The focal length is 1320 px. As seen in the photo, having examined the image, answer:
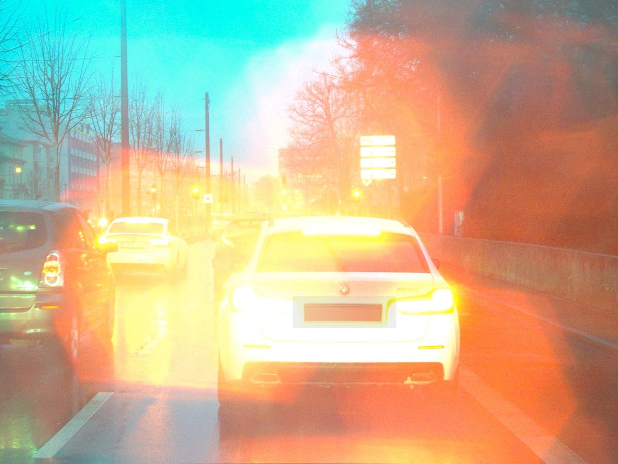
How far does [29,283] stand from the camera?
458 inches

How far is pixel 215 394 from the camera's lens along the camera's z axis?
9.11m

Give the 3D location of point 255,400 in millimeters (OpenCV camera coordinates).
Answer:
(-372, 1167, 9215)

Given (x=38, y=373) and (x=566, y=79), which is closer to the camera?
(x=38, y=373)

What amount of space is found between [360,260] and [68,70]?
90.0ft

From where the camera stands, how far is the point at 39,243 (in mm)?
11757

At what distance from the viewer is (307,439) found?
9148mm

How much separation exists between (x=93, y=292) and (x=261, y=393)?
314 centimetres

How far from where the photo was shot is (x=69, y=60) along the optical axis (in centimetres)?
3521

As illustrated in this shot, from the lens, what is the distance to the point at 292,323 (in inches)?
363

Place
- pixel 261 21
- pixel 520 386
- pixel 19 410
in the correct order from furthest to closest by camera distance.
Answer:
1. pixel 261 21
2. pixel 19 410
3. pixel 520 386

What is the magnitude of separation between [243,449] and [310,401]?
22.9 inches

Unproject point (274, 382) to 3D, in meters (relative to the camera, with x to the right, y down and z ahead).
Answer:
(-0.24, 1.04, 9.18)

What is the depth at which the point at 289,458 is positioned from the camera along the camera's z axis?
30.0ft

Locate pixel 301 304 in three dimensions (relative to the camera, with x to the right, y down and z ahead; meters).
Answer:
(-0.05, 0.50, 9.22)

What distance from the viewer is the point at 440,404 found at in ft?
30.2

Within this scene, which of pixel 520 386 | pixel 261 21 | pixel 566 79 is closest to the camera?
pixel 520 386

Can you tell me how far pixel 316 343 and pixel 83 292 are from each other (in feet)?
10.5

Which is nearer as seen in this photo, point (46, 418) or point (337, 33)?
point (46, 418)

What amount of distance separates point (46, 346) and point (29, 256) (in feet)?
2.65

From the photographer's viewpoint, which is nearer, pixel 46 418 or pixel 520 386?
pixel 520 386

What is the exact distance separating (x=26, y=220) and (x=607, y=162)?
14.0 m

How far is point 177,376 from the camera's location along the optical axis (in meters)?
9.13
